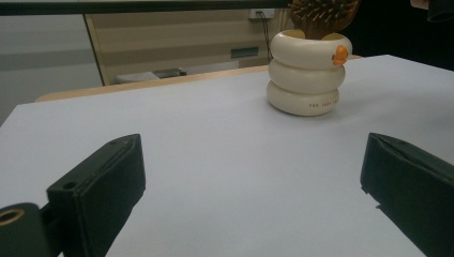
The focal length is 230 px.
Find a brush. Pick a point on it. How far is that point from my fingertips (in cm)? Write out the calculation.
Where the fingertips would meet: at (247, 144), depth ~ 11.4 cm
Brush: at (322, 17), depth ~ 28.7 cm
Forward = object depth - fingertip depth = 28.7 - 11.4 = 17.3 cm
Right of the fingertips ~ 10.9 cm
Down from the fingertips ~ -14.5 cm
Distance = sqrt(forward**2 + right**2 + down**2) = sqrt(17.3**2 + 10.9**2 + (-14.5)**2) = 25.1 cm
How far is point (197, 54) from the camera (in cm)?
147.0
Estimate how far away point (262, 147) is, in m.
0.257
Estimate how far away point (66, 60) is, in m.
1.152
